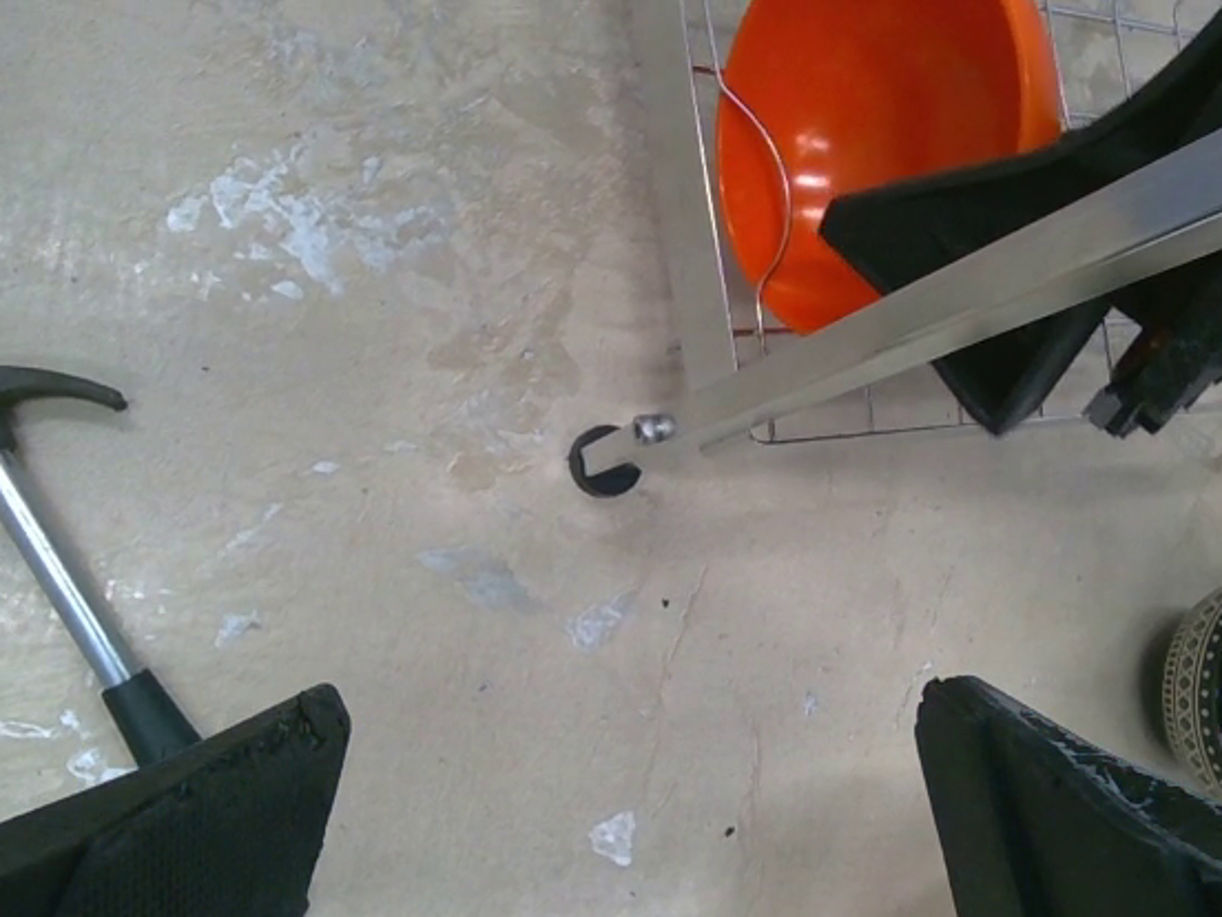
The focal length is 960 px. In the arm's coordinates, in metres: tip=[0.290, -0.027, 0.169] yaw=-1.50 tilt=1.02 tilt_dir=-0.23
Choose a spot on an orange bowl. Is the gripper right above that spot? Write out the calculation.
Orange bowl: at (895, 87)
Where the gripper would land: (442, 676)
Offset right in the image ≈ 0.103 m
Offset up in the image ≈ 0.168 m
Image right, in the arm's axes = (cos(yaw), sin(yaw)) = (cos(-1.50), sin(-1.50)) = (0.071, -0.997)
Image up, in the arm's axes = (-sin(yaw), cos(yaw)) = (0.997, 0.071)
Move = offset right × image right + offset up × image up = 0.103 × (0.071, -0.997) + 0.168 × (0.997, 0.071) = (0.175, -0.091) m
Target = tip + move = (0.290, -0.027) + (0.175, -0.091) = (0.465, -0.118) m
Distance to move = √(0.175² + (-0.091)²) = 0.197 m
Lined up (within 0.02 m)? 0.197 ≥ 0.02, so no
